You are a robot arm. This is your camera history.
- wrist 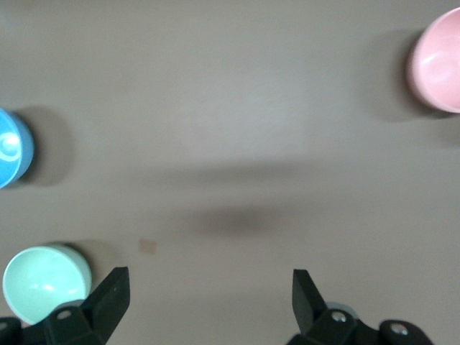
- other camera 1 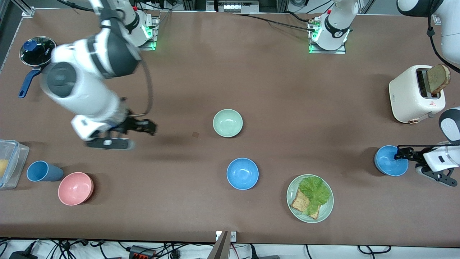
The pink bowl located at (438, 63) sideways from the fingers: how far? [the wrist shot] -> Right 31.4 cm
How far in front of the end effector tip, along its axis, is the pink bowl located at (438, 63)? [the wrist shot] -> 25.7 cm
